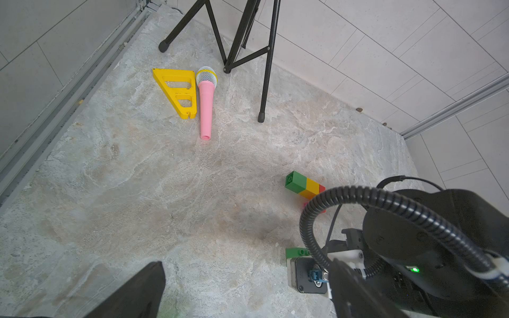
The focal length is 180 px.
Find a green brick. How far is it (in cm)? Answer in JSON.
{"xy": [295, 180], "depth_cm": 40.6}
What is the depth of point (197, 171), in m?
0.349
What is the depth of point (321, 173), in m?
0.487
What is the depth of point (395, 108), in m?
0.756
